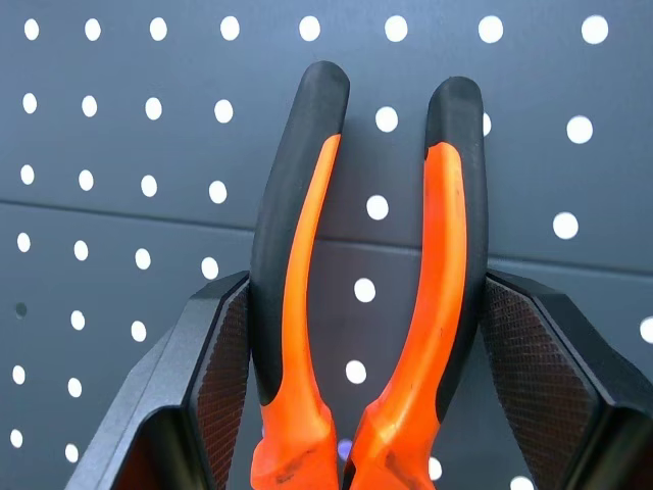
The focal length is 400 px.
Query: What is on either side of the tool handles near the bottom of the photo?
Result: A gripper finger with a dark textured pad is on each side of the handles.
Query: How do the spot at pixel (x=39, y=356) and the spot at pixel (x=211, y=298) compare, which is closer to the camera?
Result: spot at pixel (x=211, y=298)
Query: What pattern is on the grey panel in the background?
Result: It has rows of round holes that look white.
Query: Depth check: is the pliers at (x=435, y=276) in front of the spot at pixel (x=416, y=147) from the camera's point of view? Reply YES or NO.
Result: YES.
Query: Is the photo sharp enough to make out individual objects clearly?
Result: Yes, the main objects are in reasonably clear focus.
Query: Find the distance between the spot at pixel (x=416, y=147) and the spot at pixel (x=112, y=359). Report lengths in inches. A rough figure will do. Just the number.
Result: 5
